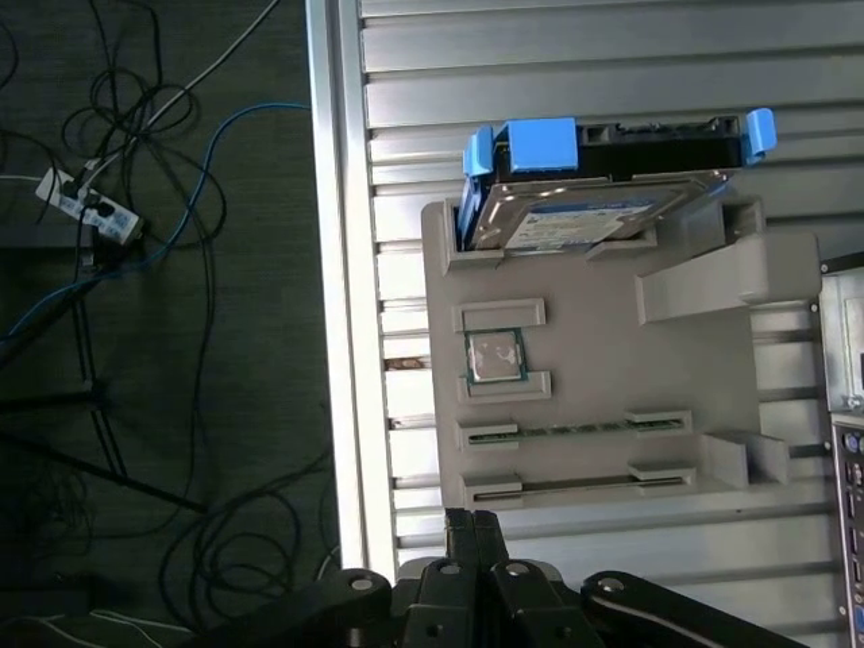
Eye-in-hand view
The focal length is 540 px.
Q: If x increases rightward in the image, is the image x of the power strip minus the image x of the processor chip at [496, 358] negative or positive?
A. negative
B. positive
A: A. negative
Q: Compared with the power strip, which side edge of the frame is the processor chip at [496, 358] closer to, left or right?
A. left
B. right
A: B. right
Q: If the power strip were moved to exactly where the processor chip at [496, 358] is, would it look bigger in the photo?
A. yes
B. no
A: A. yes
Q: In top-left-origin pixel coordinates, is the y of the power strip minus the y of the processor chip at [496, 358] negative or positive?
A. positive
B. negative
A: B. negative
